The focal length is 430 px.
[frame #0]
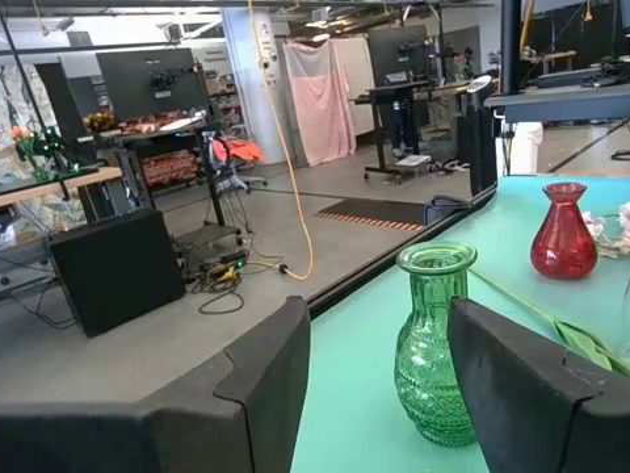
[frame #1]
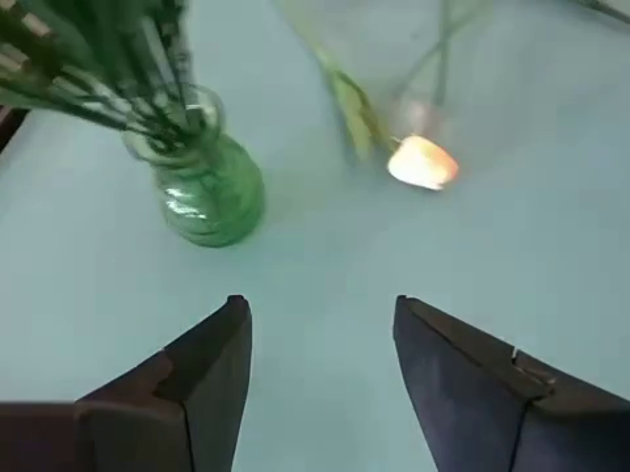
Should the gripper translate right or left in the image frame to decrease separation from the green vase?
Left.
